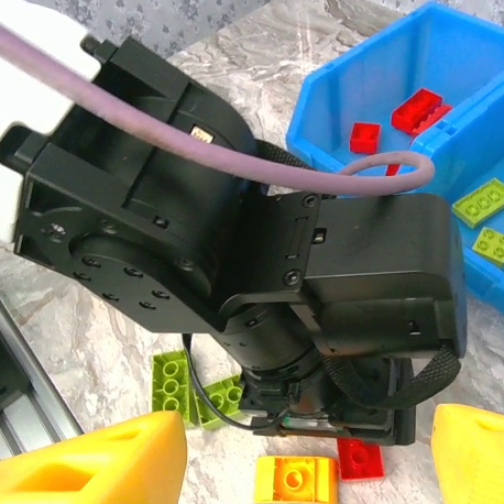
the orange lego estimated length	62 millimeters
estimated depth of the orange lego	315 millimeters
